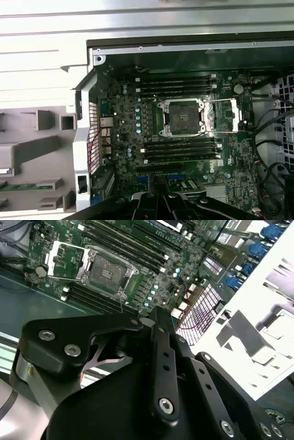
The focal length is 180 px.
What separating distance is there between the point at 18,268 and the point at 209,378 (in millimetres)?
417

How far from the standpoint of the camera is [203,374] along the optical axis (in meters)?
0.091

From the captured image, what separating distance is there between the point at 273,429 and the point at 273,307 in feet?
1.230

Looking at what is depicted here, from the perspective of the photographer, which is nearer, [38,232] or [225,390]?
[225,390]

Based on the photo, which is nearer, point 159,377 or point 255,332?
point 159,377

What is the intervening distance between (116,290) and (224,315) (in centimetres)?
21.5

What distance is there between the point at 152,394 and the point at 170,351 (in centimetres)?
3.7

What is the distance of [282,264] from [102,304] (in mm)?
336

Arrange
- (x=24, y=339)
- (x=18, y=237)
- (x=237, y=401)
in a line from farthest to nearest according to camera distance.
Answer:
1. (x=18, y=237)
2. (x=237, y=401)
3. (x=24, y=339)

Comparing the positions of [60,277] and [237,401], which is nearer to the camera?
[237,401]

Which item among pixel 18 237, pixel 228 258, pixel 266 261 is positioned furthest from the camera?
pixel 18 237

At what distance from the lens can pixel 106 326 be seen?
0.314 feet

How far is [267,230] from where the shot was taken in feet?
0.636

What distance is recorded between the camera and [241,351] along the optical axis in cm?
44.3

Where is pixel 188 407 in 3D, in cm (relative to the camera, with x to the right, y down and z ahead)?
(1.8, 3.3, 7.6)

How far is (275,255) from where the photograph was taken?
17.4 centimetres

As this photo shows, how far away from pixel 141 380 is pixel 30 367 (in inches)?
1.78

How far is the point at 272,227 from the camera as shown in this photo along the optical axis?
0.626 feet

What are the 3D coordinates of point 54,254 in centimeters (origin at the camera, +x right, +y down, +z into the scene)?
(-14.2, -11.6, 27.9)

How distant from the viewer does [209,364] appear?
0.362 ft

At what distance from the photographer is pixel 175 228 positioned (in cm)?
24.4

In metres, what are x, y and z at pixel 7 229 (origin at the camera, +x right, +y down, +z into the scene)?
(-0.240, -0.172, 0.313)

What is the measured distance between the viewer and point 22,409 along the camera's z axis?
0.392m
